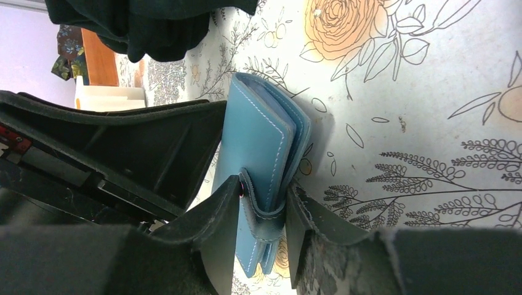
Along the gripper's pointing direction, the teal-blue card holder at pixel (258, 135) lies ahead of the fingertips by 9 millimetres.
